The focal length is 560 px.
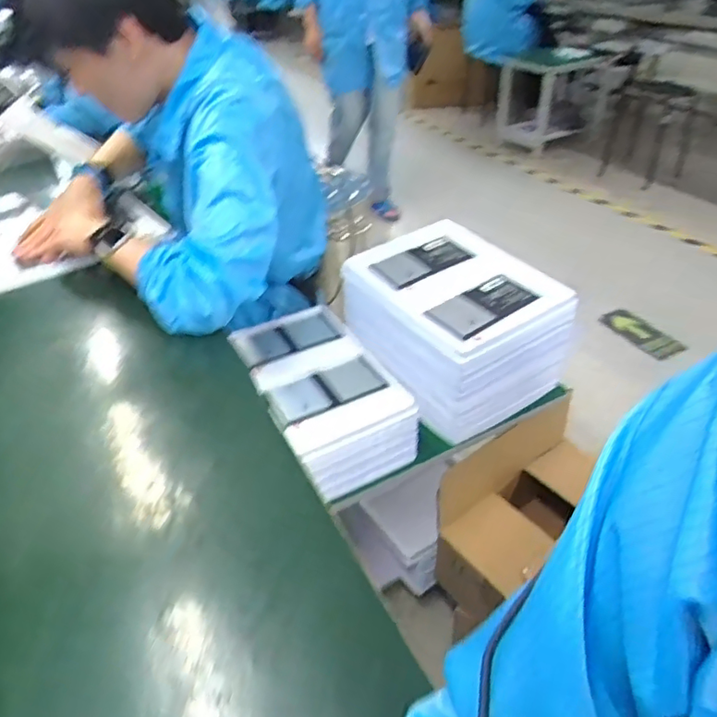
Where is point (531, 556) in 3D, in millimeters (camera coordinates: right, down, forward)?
(286, 327, 922)

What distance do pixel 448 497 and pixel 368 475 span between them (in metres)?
0.300

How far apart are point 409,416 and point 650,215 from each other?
2.219 meters

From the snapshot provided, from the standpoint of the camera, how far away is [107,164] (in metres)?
1.092

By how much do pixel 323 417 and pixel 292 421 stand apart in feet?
0.153

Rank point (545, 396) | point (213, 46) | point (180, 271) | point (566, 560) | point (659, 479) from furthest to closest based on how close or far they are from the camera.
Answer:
point (545, 396) → point (213, 46) → point (180, 271) → point (566, 560) → point (659, 479)

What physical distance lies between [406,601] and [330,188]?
1230 millimetres

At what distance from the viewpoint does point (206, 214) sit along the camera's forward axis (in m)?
0.792

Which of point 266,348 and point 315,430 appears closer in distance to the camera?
point 315,430

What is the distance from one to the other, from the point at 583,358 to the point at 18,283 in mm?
1557

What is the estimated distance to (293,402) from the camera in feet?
2.761

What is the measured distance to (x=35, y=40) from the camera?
0.765 meters

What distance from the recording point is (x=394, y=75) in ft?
8.035

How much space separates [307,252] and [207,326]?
13.36 inches

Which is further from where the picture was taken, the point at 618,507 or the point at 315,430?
the point at 315,430

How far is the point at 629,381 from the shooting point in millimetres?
1747

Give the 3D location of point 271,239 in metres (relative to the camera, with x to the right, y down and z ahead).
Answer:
(-0.132, -0.180, 0.847)

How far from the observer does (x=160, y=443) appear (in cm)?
63.6

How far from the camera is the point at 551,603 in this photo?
27.2 cm

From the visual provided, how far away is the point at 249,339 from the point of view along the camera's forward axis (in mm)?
963

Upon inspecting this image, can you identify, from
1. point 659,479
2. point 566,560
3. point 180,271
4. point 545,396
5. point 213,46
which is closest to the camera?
point 659,479

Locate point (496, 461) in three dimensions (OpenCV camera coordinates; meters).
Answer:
(0.275, 0.205, 1.114)
